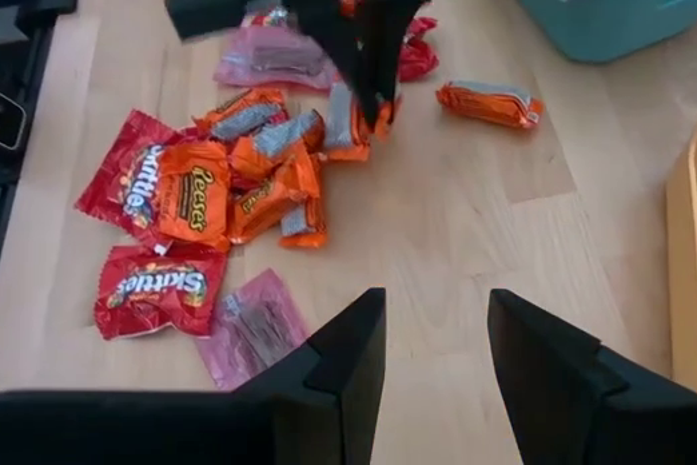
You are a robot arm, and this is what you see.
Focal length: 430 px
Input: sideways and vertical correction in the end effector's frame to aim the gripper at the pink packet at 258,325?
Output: left by 10.1 cm, down by 10.0 cm
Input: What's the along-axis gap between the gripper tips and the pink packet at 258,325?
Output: roughly 13.9 cm
